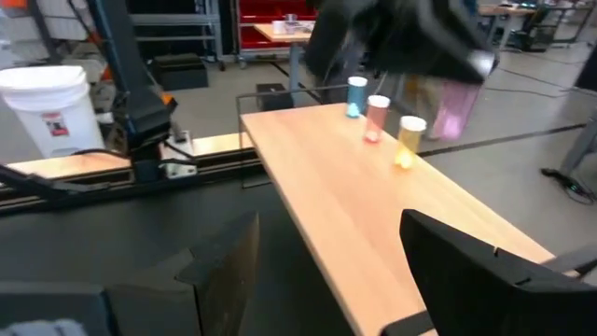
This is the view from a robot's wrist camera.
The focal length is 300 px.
Is the Euclidean distance from the gripper fingertips to the blue bottle at most 20 cm? (Y/N) N.
Would the white cap at pixel (413, 124) remain out of reach after the fingertips travel 10 cm straight toward it? (Y/N) Y.
